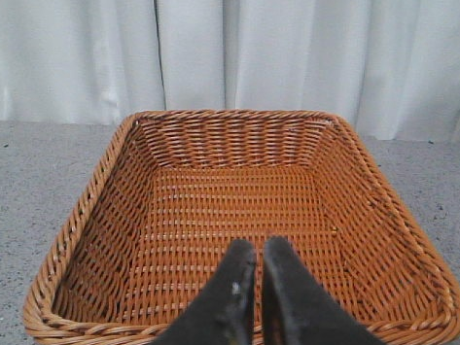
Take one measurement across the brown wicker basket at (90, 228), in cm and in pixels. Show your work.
Real size ≈ 24.2 cm
Edges: (52, 244), (413, 221)
Apparent size = √((413 - 52)² + (244 - 221)²) = 362 px
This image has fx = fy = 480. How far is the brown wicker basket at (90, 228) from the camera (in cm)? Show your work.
Distance from the camera = focal length × real size / apparent size = 480 × 24.2 / 362 = 32.1 cm
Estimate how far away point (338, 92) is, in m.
0.649
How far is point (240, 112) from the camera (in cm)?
53.6
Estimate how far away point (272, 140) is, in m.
0.538
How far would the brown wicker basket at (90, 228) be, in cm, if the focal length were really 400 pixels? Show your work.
Distance from the camera = focal length × real size / apparent size = 400 × 24.2 / 362 = 26.7 cm
